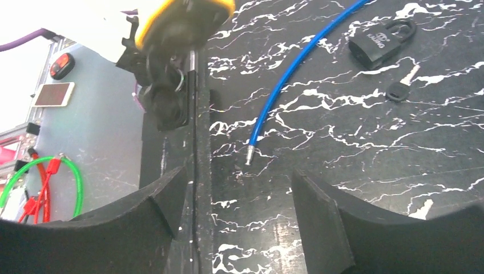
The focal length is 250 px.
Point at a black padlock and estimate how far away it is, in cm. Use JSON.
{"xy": [379, 43], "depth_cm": 35.2}
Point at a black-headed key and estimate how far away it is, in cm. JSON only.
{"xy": [399, 88], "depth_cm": 34.1}
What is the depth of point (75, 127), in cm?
62.0
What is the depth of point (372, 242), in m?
0.06
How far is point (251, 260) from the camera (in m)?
0.34
